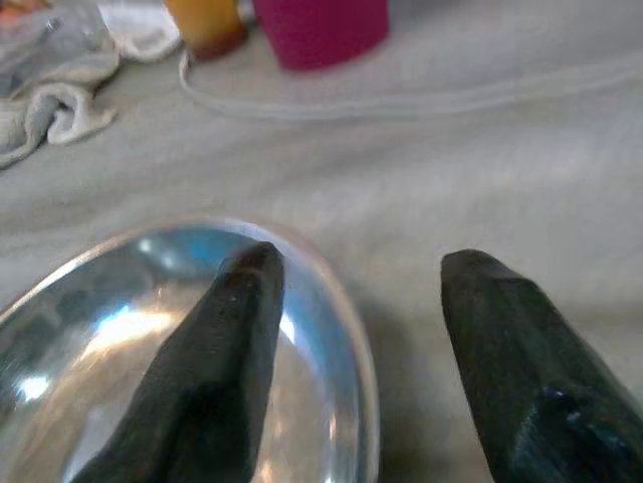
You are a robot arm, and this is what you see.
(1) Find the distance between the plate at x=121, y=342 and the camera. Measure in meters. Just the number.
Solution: 0.171
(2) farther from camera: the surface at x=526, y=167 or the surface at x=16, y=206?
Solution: surface at x=16, y=206
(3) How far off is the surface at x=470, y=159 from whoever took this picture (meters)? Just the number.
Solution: 0.162
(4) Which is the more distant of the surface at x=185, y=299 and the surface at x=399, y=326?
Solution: surface at x=185, y=299
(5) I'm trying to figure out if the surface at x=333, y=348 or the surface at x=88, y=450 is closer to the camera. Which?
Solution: surface at x=333, y=348
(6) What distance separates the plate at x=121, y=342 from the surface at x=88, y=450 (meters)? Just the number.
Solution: 0.040
